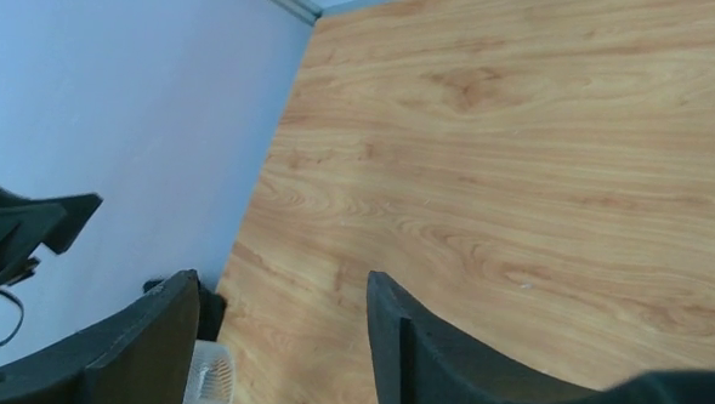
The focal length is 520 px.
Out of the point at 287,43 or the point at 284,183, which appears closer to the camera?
the point at 284,183

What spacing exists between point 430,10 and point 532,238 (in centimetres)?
37.9

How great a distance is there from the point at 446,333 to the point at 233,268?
2.768ft

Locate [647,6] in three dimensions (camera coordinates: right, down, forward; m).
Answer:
(0.260, -0.176, 0.501)

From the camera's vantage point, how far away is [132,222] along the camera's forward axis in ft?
2.88

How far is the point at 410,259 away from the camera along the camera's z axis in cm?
60.7

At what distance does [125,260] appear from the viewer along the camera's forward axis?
34.67 inches

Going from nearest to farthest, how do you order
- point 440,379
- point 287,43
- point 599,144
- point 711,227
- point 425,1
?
point 440,379
point 711,227
point 599,144
point 425,1
point 287,43

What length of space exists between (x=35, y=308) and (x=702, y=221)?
890 millimetres

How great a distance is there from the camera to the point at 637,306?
1.383ft

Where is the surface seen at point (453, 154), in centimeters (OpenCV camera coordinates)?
(10.8, -5.4, 61.4)

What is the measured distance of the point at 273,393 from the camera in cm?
70.9

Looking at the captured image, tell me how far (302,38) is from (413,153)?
0.48 metres

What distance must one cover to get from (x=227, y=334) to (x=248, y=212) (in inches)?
8.55

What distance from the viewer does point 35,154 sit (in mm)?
770

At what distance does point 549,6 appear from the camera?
0.58 meters

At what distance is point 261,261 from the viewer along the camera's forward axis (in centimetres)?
84.2

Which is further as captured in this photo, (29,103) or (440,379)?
(29,103)

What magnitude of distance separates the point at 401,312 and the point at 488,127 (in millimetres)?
512

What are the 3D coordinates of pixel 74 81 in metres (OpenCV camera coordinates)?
(-0.450, -0.192, 0.788)

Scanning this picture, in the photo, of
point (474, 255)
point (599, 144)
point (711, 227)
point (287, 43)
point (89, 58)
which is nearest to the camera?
point (711, 227)

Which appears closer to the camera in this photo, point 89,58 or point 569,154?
point 569,154

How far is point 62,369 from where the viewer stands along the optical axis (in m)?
0.07
